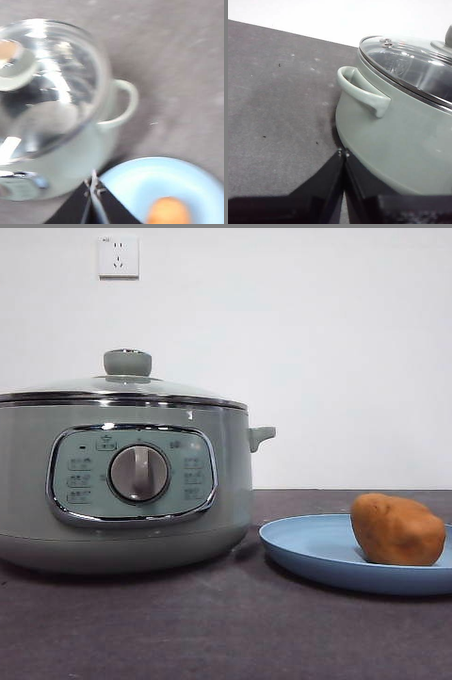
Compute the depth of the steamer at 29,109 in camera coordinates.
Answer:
Roughly 0.526 meters.
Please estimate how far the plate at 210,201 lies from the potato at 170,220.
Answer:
Roughly 0.083 meters.
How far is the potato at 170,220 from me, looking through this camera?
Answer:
Roughly 0.355 meters.
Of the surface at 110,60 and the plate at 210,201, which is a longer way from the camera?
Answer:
The surface at 110,60.
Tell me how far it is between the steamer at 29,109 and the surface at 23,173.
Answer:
Roughly 0.193 meters.
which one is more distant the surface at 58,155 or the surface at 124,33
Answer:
The surface at 124,33.
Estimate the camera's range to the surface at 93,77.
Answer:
Roughly 0.433 meters.
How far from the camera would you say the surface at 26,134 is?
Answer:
Roughly 0.500 meters.
